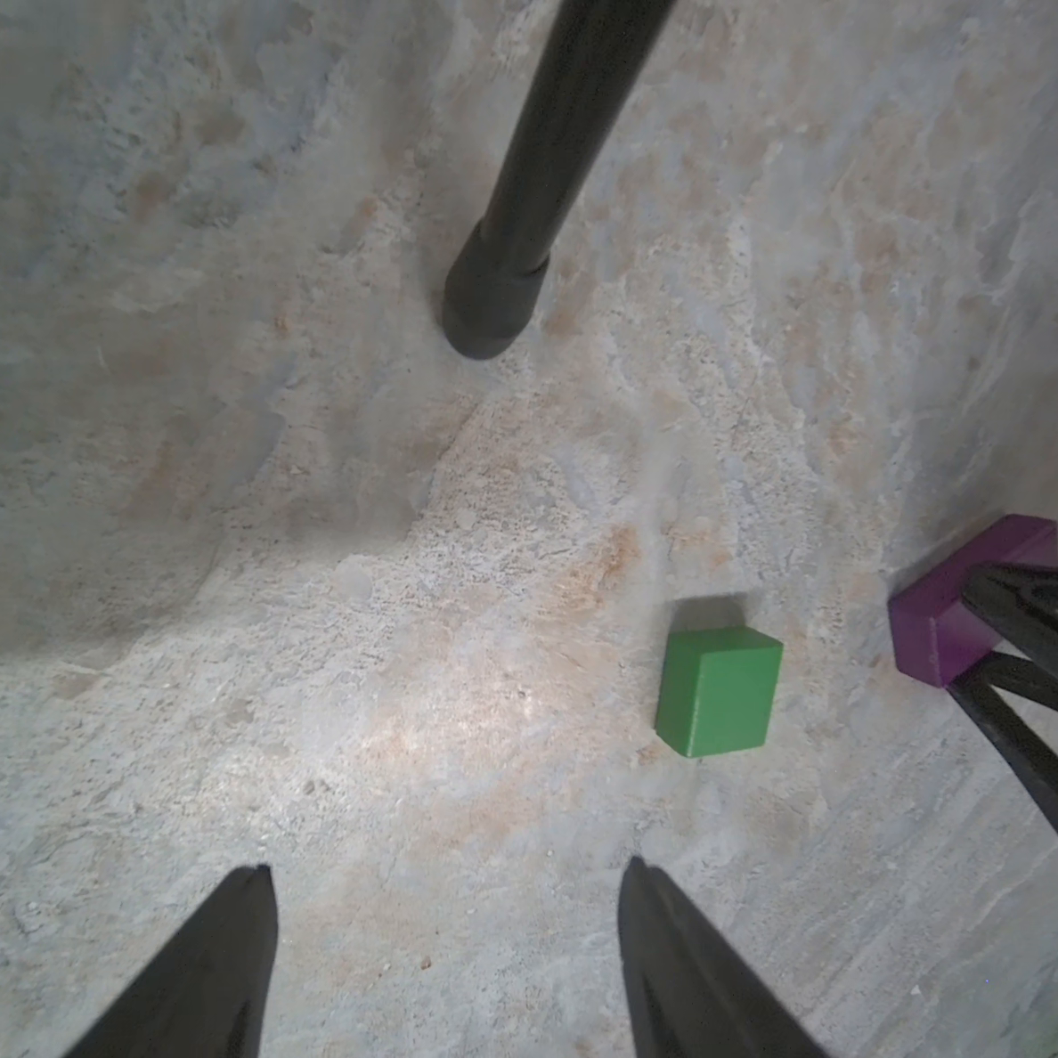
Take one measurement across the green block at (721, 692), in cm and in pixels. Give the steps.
Actual size: about 3.1 cm
Opposite edges: (660, 683), (772, 700)
Size in the image = sqrt((772 - 660)^2 + (700 - 683)^2) = 113 px
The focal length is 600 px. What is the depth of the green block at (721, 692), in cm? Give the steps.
Depth = focal length * actual size / size in the image = 600 * 3.1 / 113 = 16.5 cm
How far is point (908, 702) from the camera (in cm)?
21.4
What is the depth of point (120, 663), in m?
0.125
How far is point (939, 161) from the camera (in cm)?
16.2
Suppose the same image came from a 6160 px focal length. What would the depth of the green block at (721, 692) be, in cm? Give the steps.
Depth = focal length * actual size / size in the image = 6160 * 3.1 / 113 = 169.0 cm
